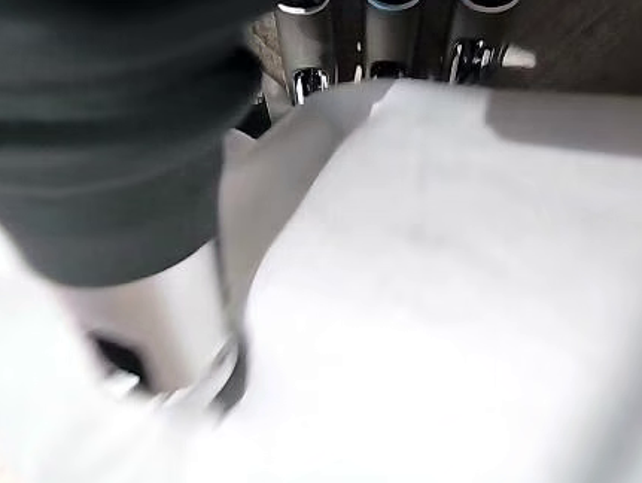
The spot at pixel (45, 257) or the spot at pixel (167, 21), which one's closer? the spot at pixel (167, 21)
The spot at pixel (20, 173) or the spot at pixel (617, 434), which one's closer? the spot at pixel (20, 173)
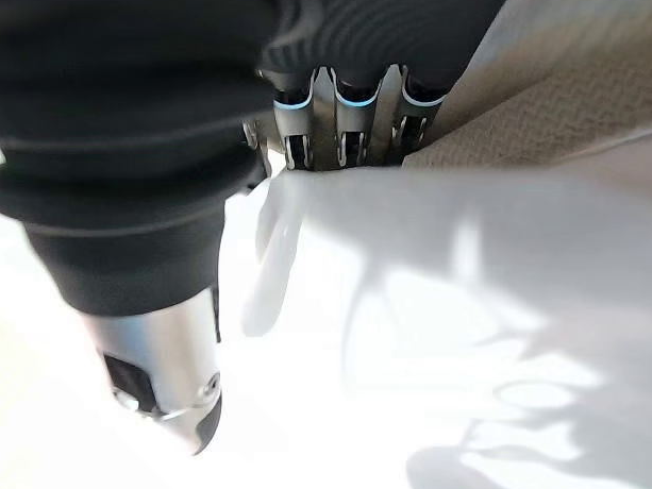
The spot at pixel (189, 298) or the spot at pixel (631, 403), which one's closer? the spot at pixel (189, 298)
